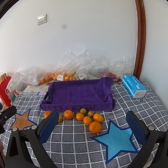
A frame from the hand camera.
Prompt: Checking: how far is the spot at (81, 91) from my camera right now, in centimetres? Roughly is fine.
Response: About 45 cm from the camera.

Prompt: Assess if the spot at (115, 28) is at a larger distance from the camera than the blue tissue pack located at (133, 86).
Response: Yes

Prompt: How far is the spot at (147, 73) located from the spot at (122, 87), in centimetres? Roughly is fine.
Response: Best guess: 30 cm.

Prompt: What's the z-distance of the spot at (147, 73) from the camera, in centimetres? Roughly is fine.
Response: Close to 48 cm.

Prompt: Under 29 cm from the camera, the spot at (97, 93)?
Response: No

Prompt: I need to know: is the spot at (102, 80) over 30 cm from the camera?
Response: Yes

